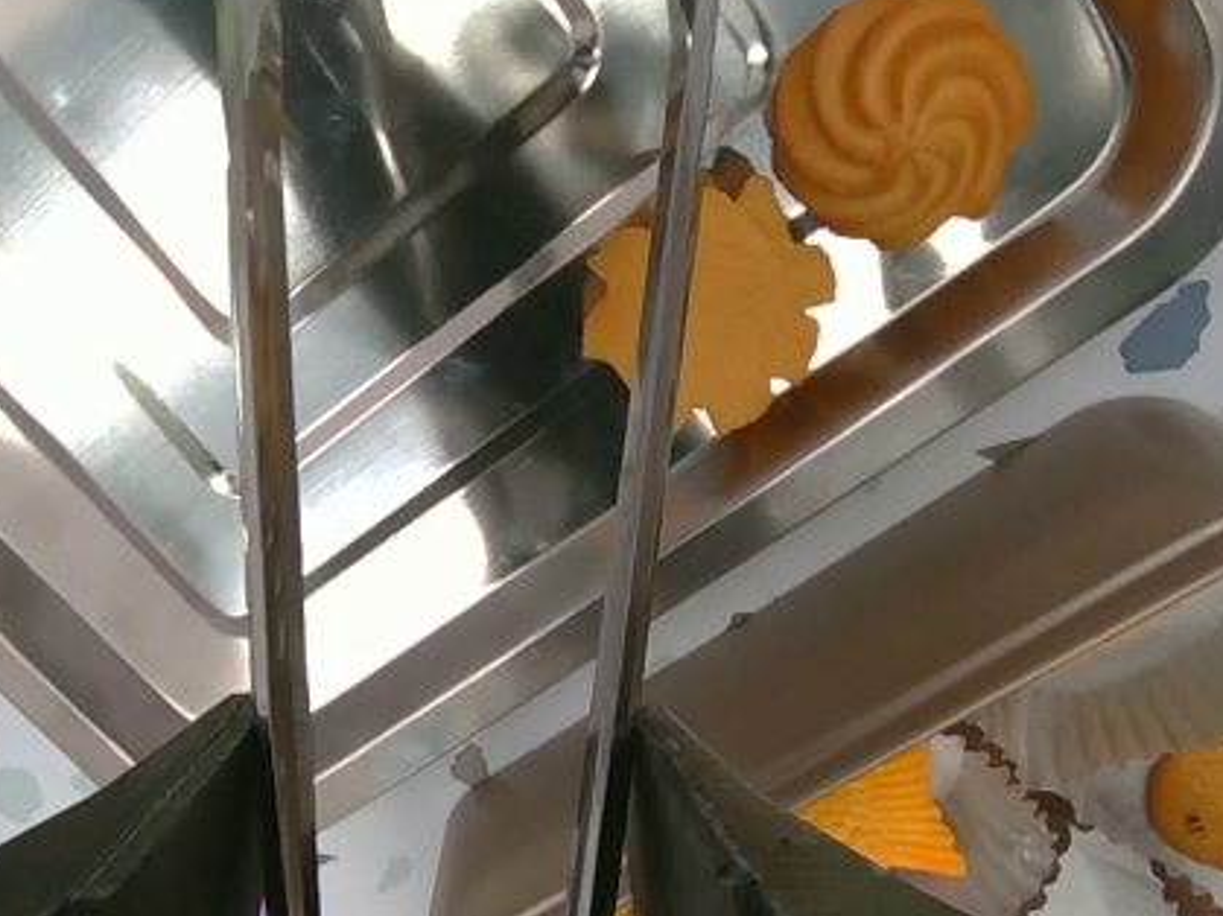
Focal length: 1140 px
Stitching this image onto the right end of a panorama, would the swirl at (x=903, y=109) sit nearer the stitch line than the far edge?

no

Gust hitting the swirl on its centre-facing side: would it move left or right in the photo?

right

